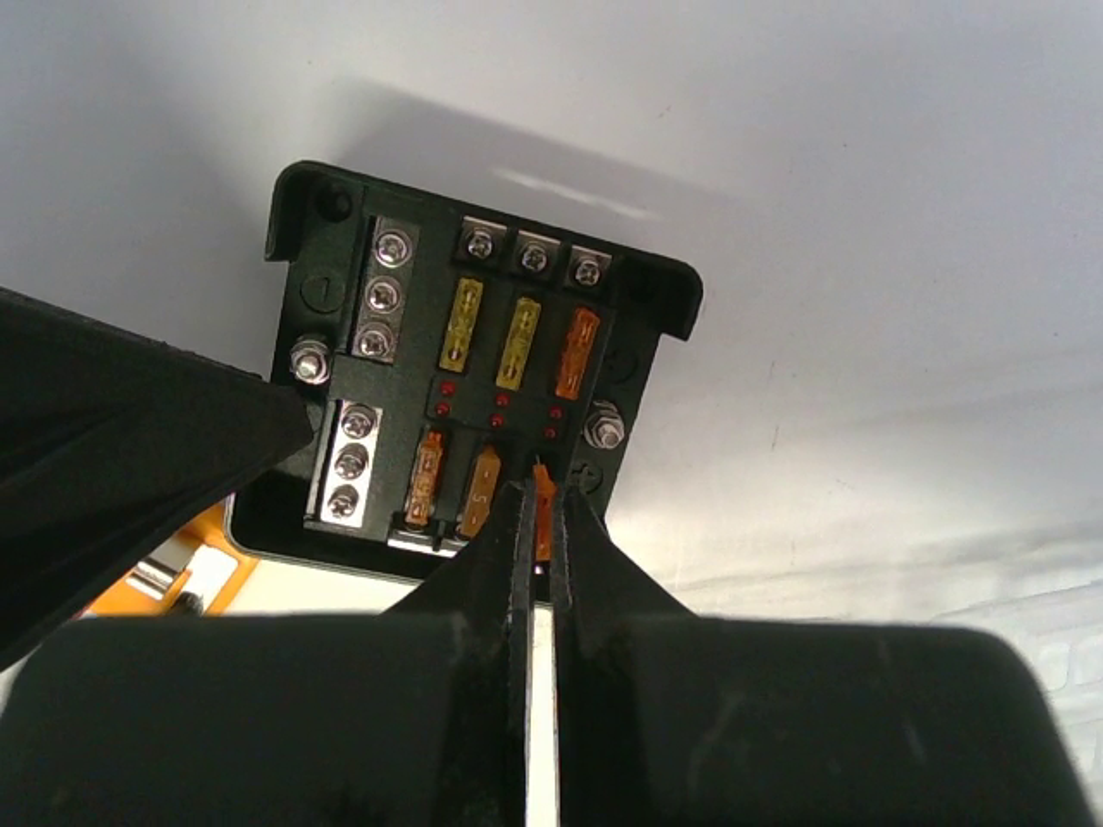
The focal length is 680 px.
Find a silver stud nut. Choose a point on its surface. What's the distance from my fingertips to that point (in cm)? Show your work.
Where the fingertips would meet: pixel (530, 500), depth: about 14.9 cm
Silver stud nut: pixel (307, 352), depth: about 14.5 cm
Forward = object depth - fingertip depth = 14.5 - 14.9 = -0.4 cm
Right of the fingertips: about -4.8 cm
Down from the fingertips: about -3.2 cm
Distance = sqrt(forward^2 + right^2 + down^2) = sqrt((-0.4)^2 + (-4.8)^2 + (-3.2)^2) = 5.8 cm
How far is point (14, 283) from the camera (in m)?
0.154
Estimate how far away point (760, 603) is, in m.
0.209
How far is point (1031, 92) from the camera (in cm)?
17.1
